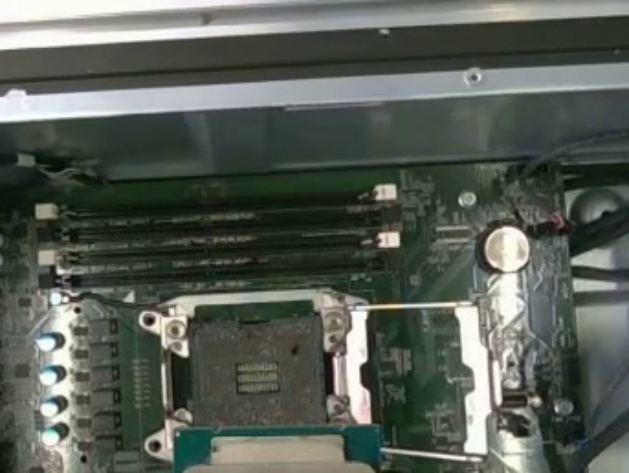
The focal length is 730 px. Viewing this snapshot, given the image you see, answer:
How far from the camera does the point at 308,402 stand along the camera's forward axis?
0.321m

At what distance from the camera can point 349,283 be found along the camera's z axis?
330mm

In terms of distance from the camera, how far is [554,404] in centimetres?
33.4

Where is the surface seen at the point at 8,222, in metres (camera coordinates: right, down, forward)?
(-0.139, -0.006, 0.318)

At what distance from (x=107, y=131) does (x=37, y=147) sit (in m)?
0.041

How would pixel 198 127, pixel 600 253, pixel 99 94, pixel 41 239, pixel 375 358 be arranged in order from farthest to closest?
pixel 600 253
pixel 375 358
pixel 41 239
pixel 198 127
pixel 99 94

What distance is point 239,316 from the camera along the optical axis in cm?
32.3

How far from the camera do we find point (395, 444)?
0.326m

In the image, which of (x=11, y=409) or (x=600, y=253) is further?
(x=600, y=253)

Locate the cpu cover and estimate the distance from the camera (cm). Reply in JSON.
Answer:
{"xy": [431, 378], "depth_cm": 33.0}

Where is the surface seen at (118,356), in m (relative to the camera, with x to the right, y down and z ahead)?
(-0.087, 0.054, 0.317)

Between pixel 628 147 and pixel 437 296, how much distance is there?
0.106 meters

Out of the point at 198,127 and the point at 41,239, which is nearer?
the point at 198,127

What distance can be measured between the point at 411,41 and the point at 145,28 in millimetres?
200

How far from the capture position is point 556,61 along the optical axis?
0.190 metres

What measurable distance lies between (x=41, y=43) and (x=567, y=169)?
0.259m

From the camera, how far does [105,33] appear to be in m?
0.346

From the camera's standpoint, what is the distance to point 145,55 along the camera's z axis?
0.180m
